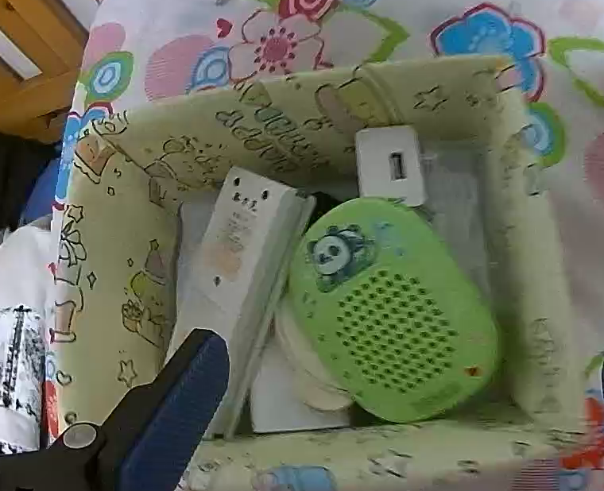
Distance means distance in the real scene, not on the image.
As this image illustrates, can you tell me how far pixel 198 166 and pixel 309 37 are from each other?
138 millimetres

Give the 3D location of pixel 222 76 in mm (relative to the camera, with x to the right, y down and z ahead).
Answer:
(-60, -117, 330)

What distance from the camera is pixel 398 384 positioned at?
19.0 cm

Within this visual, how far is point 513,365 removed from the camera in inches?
7.11

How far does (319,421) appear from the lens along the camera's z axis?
0.216 metres

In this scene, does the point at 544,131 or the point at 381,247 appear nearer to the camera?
the point at 381,247

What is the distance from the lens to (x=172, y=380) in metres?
0.100

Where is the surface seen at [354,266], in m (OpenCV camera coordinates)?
(0.021, 0.008, 0.193)

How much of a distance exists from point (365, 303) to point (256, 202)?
0.209ft

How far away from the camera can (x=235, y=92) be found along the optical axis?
196mm

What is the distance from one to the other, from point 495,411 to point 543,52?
0.231 meters

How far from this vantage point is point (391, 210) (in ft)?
0.594

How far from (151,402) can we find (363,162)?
14.2cm

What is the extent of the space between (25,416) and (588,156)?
557 millimetres

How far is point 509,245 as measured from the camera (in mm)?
178

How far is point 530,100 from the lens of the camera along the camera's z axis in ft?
0.874

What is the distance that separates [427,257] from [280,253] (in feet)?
0.212

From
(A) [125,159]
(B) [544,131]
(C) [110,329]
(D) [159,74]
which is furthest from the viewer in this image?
(D) [159,74]

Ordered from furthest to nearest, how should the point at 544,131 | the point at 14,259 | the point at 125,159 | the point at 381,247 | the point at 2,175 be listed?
the point at 2,175 > the point at 14,259 > the point at 544,131 > the point at 125,159 > the point at 381,247

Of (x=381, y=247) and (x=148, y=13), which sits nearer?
(x=381, y=247)

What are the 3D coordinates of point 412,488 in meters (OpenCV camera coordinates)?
(0.031, 0.078, 0.140)

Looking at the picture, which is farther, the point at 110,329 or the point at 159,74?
the point at 159,74

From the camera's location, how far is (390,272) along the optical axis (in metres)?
0.184
